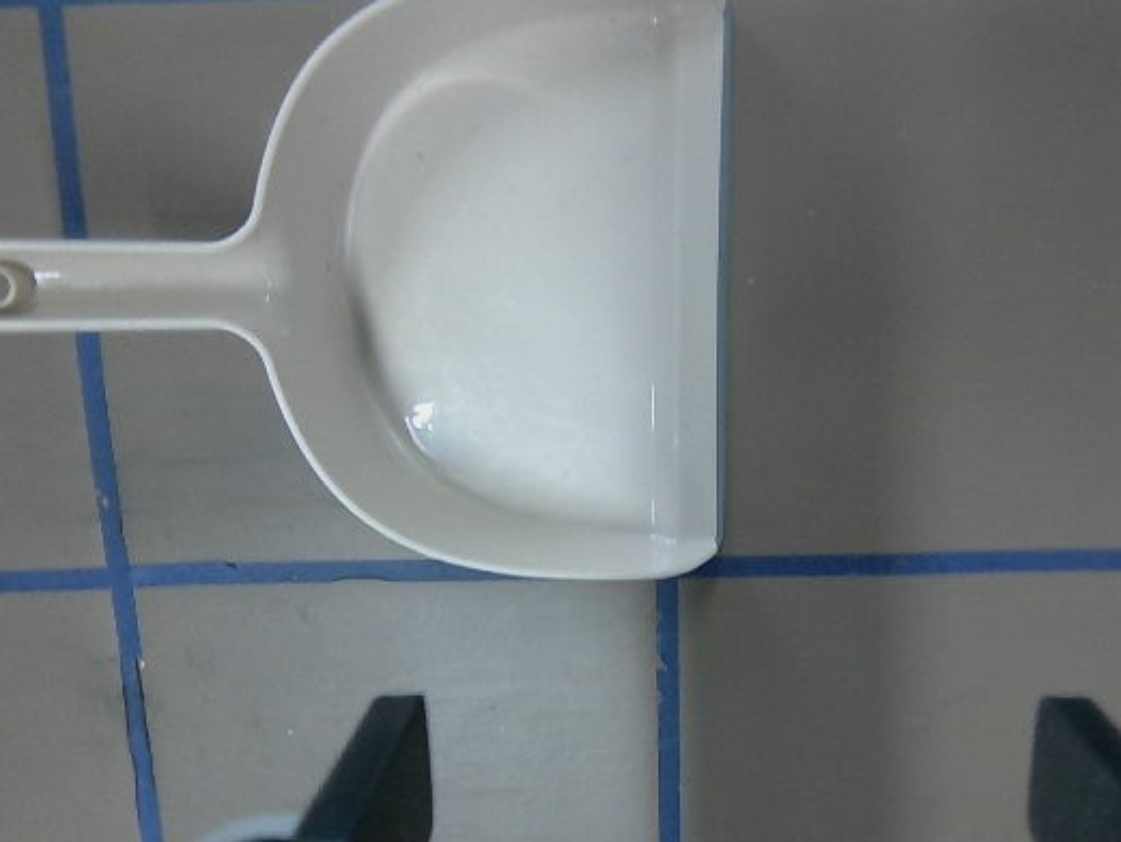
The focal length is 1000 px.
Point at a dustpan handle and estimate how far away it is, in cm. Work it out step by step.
Pixel: (11, 285)
Edges: (114, 242), (114, 328)
Size in pixels = 328 - 242 = 86 px
Actual size ≈ 2.9 cm
Distance from the camera = focal length × actual size / size in pixels = 1000 × 2.9 / 86 = 33.7 cm
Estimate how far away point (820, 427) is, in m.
0.422
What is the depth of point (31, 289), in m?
0.329
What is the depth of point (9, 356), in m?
0.420
